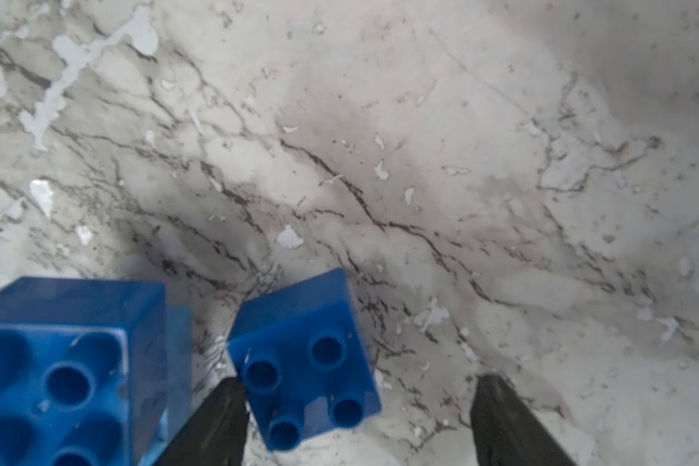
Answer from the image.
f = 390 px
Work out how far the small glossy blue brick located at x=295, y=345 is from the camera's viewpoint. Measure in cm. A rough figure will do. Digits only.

10

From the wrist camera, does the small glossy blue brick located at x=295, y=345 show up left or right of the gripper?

left

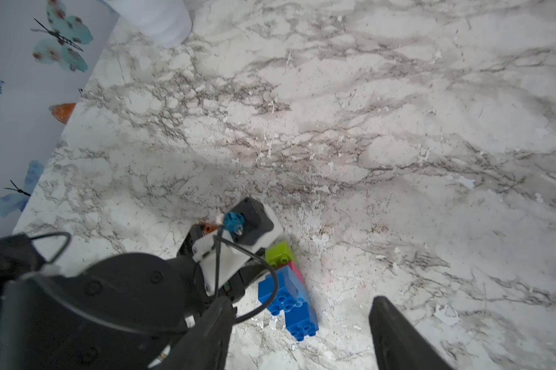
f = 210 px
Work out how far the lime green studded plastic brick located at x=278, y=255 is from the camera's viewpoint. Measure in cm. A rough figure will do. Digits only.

28

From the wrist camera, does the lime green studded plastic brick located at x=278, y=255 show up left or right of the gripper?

left

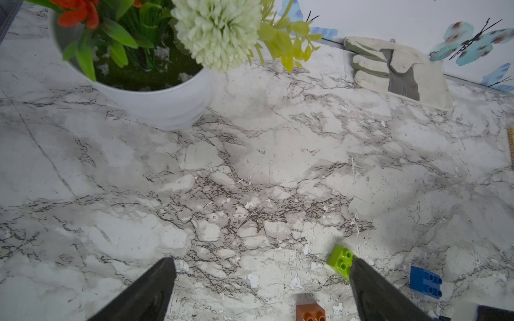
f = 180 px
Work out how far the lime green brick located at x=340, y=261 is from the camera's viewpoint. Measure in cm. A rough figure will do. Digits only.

24

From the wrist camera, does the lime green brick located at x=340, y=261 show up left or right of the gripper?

right

